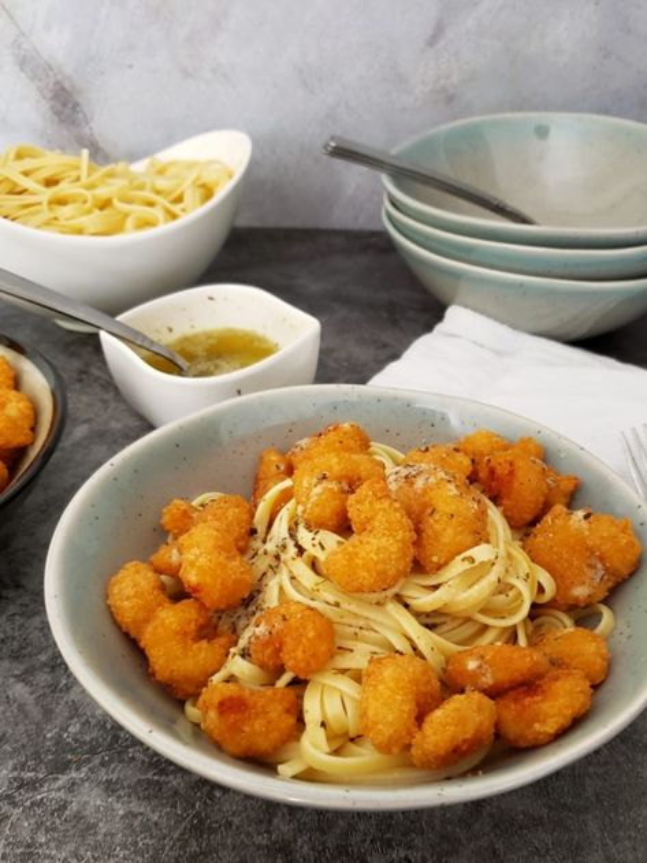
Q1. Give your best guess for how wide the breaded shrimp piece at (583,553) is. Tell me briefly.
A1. My estimate is 0.037 meters.

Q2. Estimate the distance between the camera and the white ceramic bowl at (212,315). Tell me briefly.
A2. 0.714 meters, roughly.

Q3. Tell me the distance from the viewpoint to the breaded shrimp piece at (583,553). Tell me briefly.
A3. Looks like 0.526 meters.

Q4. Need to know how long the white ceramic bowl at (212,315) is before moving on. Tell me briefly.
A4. I make the white ceramic bowl at (212,315) about 0.107 meters.

